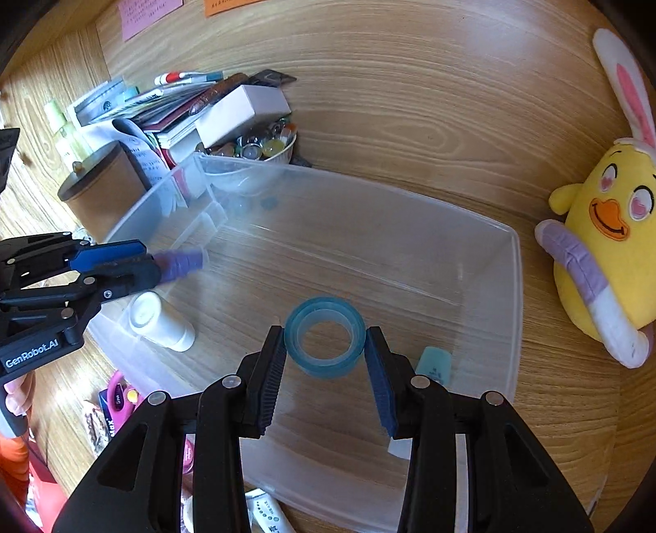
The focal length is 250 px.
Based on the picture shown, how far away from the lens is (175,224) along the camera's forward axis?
196mm

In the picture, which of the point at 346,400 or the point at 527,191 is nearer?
the point at 346,400

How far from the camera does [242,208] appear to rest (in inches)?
8.98

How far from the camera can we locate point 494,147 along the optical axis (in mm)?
185

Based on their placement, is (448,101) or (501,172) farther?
(501,172)

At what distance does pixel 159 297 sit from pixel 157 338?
2.6 centimetres

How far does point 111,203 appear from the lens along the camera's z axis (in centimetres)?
17.9

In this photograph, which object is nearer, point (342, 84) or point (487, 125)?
point (487, 125)

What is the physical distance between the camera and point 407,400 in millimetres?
72

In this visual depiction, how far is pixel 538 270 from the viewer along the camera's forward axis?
0.597ft

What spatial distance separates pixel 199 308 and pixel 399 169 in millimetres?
240

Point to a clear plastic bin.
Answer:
(514, 294)

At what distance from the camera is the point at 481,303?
0.14 metres

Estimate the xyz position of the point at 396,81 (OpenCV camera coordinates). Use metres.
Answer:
(0.067, -0.175, 0.177)

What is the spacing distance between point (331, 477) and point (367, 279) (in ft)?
0.47

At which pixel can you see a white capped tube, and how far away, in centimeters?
[162, 320], 12.8 centimeters

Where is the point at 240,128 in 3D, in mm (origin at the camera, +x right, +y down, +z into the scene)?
(-78, -135, 203)

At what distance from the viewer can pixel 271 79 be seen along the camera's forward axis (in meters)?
0.19

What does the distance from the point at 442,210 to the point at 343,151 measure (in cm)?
16.8

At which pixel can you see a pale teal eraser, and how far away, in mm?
(432,363), 139 mm

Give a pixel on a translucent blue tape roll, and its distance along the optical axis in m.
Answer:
[324,337], 0.168 m
